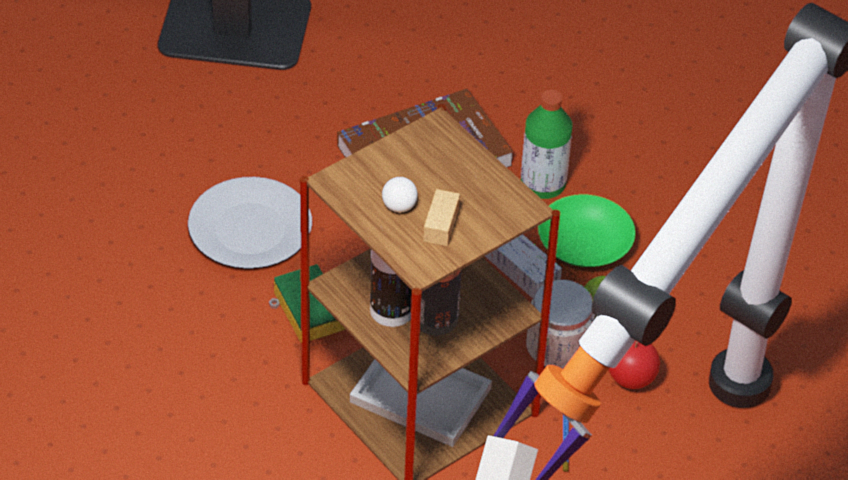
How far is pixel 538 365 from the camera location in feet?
10.455

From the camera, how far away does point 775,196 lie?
3.030 meters

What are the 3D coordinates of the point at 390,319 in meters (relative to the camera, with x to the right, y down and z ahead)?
(-0.043, 0.102, 3.093)

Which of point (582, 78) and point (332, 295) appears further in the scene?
point (582, 78)

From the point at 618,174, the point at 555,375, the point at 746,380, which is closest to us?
the point at 555,375

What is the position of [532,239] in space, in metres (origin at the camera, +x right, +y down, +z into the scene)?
(0.156, -0.001, 3.487)

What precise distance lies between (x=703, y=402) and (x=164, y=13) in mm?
1092

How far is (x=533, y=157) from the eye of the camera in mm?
3487

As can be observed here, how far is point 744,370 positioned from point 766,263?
20.9cm

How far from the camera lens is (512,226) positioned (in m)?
2.958

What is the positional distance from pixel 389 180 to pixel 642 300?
1.460 ft

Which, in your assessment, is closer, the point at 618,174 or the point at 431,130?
the point at 431,130

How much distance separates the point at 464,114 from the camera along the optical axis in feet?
11.849

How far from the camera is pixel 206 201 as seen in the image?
349.7 cm

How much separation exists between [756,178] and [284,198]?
0.700m

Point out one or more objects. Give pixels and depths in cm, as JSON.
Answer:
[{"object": "tray", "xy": [433, 406], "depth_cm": 326.4}, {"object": "jar", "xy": [562, 322], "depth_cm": 325.7}]

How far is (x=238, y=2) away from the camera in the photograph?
3687mm

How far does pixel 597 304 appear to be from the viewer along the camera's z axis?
271.9 cm
